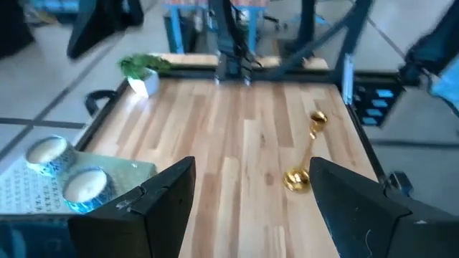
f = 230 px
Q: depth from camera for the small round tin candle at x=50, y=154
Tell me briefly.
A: 349 millimeters from the camera.
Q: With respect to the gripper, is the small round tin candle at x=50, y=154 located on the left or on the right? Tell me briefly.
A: From what I can see, left.
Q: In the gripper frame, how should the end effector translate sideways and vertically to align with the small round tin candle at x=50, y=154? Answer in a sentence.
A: You'd move 285 millimeters to the left and 97 millimeters down.
